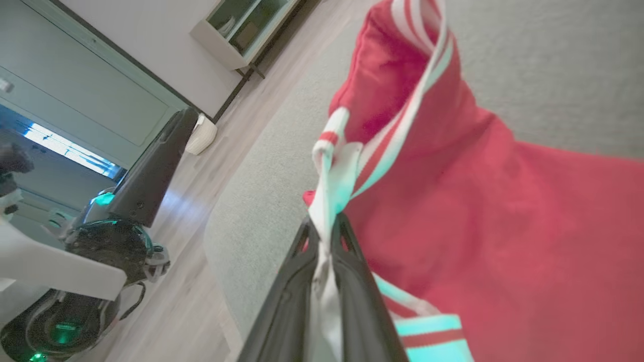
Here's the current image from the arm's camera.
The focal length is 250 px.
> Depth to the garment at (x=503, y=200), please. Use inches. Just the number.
5.1
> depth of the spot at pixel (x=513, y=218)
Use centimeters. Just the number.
12.4
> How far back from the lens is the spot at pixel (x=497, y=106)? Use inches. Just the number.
6.4
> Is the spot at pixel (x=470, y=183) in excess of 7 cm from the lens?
yes
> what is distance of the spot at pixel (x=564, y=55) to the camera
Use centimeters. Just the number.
14.9
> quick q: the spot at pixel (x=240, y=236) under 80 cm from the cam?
yes
